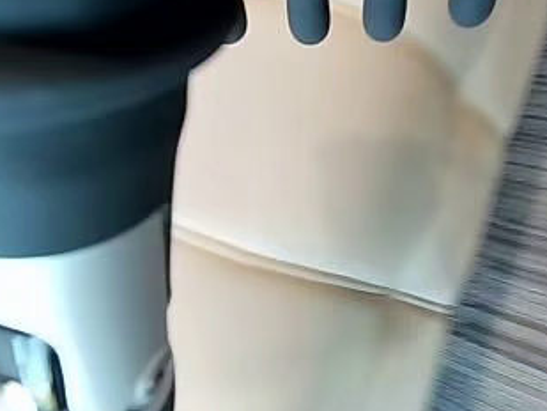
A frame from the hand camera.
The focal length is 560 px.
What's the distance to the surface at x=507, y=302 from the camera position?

About 24.4 inches

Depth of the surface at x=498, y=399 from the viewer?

About 24.0 inches

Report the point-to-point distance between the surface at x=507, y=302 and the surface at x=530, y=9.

About 12.2 inches

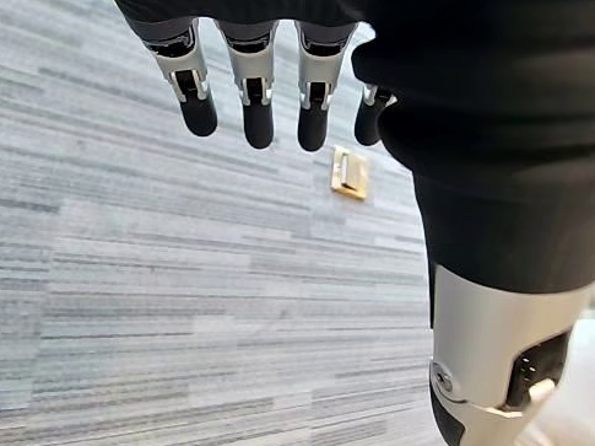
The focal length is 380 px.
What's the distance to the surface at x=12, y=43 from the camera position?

About 21.1 inches

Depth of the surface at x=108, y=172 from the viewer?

About 22.9 inches

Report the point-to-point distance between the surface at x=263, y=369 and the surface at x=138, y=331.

About 9.6 inches

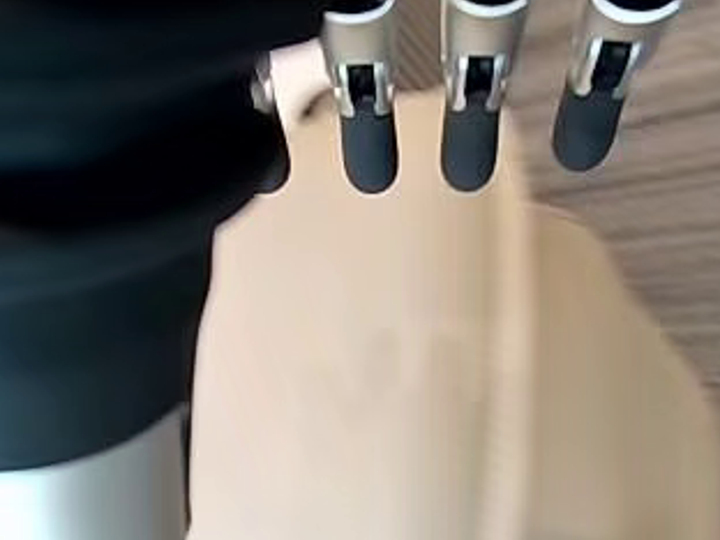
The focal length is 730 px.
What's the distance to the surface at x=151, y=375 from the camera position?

About 2.5 inches

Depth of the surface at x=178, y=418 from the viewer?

About 2.8 inches

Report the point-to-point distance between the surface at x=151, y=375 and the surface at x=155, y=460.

About 0.4 inches

